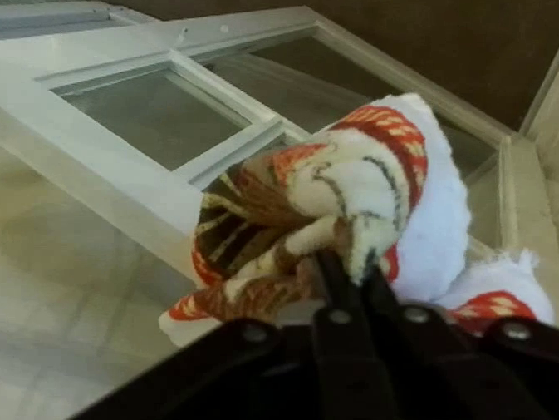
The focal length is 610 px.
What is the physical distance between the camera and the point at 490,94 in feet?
3.848

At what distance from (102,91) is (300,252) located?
347 mm

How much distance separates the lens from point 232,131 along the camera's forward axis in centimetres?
53.4

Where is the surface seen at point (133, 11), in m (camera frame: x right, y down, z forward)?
(-0.327, -0.443, 1.340)

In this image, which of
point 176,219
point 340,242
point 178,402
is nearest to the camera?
point 178,402

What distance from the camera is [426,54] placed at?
1.181 metres

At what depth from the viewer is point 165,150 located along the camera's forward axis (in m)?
0.431

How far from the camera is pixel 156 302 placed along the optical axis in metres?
0.475

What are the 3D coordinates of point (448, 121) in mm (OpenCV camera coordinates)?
(282, -150, 1051)

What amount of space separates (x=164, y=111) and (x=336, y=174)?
36.6cm

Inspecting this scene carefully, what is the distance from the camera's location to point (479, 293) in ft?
0.557

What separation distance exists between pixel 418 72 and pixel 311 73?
0.292 m

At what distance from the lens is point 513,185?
2.685ft

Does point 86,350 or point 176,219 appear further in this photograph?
point 86,350

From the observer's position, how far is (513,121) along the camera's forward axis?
3.865 ft

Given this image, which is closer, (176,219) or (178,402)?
(178,402)

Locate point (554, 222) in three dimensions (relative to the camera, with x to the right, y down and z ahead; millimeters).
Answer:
(349, 16, 806)

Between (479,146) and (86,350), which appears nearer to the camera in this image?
(86,350)

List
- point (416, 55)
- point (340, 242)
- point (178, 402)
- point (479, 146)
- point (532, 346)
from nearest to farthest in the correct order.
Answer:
point (178, 402)
point (532, 346)
point (340, 242)
point (479, 146)
point (416, 55)

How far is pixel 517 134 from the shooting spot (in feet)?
3.567

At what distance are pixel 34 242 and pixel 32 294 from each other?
2.67 inches

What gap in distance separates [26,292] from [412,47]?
940 millimetres

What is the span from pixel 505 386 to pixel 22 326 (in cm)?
37.9
